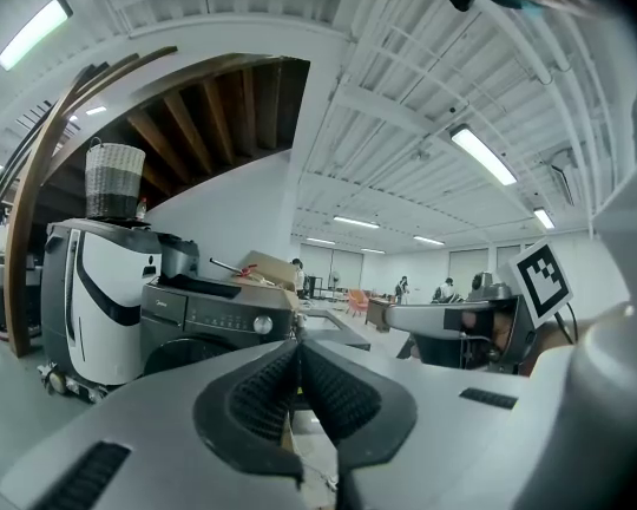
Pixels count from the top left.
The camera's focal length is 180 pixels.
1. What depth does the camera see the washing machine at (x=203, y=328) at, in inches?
approx. 20.9 inches
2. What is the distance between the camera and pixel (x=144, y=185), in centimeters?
approx. 127.7 centimeters
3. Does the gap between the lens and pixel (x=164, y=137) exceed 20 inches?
yes
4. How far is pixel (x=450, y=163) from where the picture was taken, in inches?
approx. 78.6 inches
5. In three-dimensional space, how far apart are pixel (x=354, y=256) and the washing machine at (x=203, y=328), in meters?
approx. 6.117 meters
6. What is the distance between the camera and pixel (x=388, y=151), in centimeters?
approx. 205.0 centimeters
